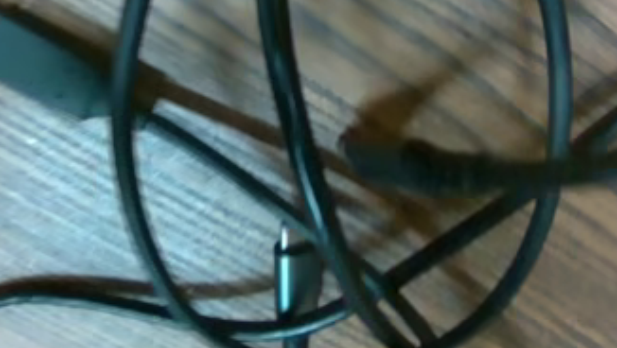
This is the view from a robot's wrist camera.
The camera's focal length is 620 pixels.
- Distance (pixel (x=84, y=50), pixel (x=479, y=50)) (centimeters): 8
- camera-to-pixel (x=364, y=52) distance (centimeters): 13
- closest to lens, pixel (x=123, y=273) or pixel (x=479, y=50): pixel (x=479, y=50)
